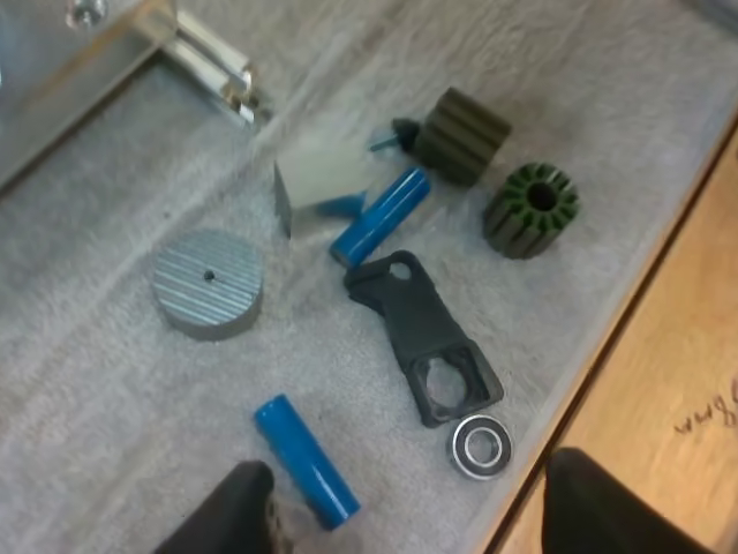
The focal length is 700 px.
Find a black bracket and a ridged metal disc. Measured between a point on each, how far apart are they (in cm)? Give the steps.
Black bracket: pixel (393, 285), depth ≈ 36.2 cm
Ridged metal disc: pixel (209, 274), depth ≈ 33.1 cm
Difference in the image plane ≈ 8.7 cm
Depth difference = 36.2 − 33.1 = 3.1 cm
Distance = √(difference in the image plane² + depth difference²) = √(8.7² + 3.1²) = 9.2 cm
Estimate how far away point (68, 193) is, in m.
0.36
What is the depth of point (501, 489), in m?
0.35
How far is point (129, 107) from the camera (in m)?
0.38
